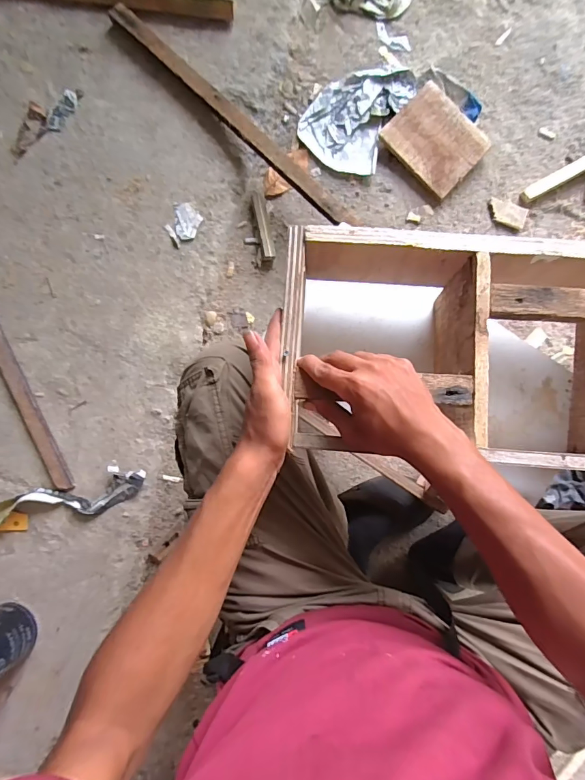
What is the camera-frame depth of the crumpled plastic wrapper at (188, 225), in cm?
80.0
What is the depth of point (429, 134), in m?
0.809
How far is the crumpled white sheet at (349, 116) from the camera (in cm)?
83.1
